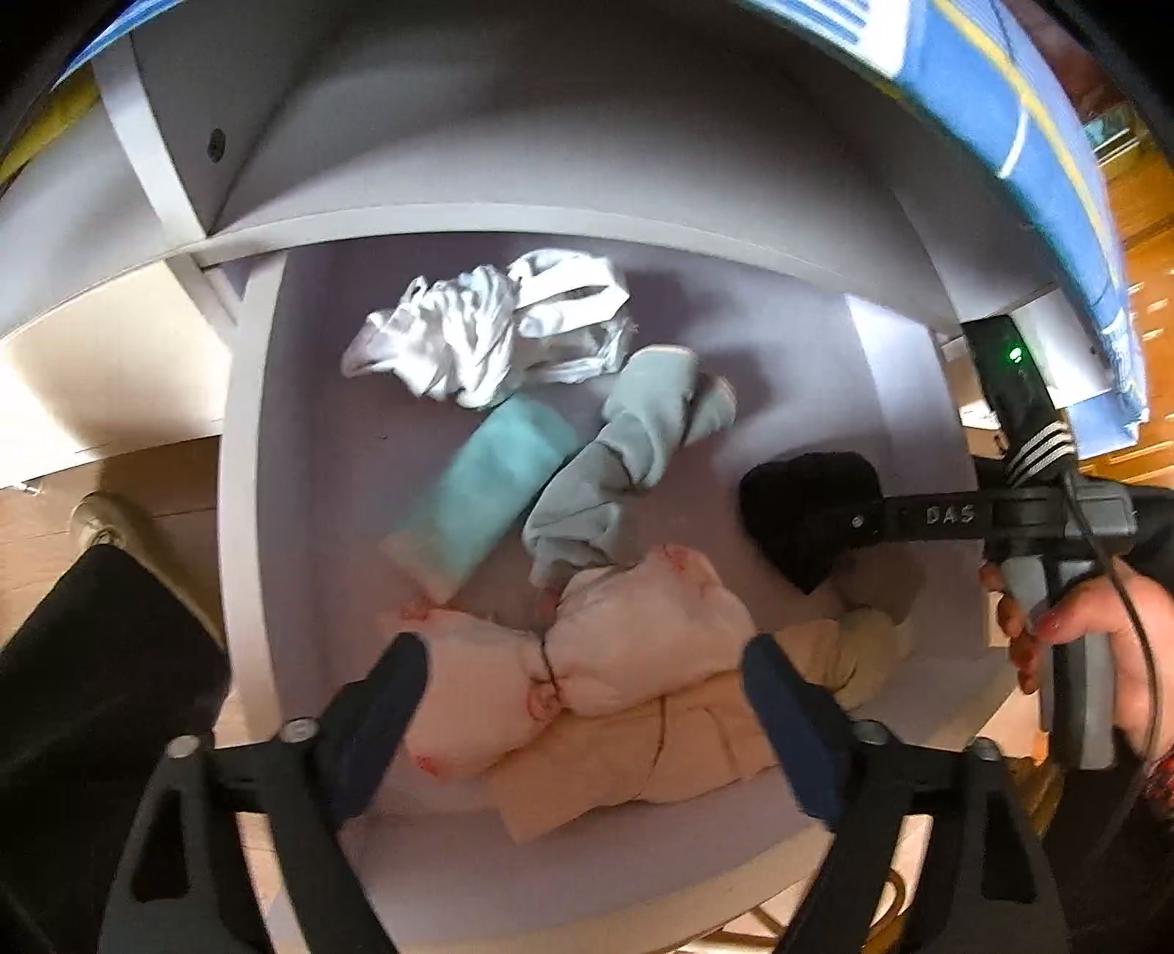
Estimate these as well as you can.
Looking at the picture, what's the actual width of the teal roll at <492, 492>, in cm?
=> roughly 4.7 cm
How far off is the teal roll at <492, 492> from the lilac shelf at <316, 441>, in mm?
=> roughly 108 mm
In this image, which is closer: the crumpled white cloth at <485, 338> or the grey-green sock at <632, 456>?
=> the crumpled white cloth
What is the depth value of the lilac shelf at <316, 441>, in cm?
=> roughly 21.9 cm
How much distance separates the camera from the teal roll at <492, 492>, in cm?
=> roughly 22.2 cm
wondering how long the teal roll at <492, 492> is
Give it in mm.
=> roughly 114 mm
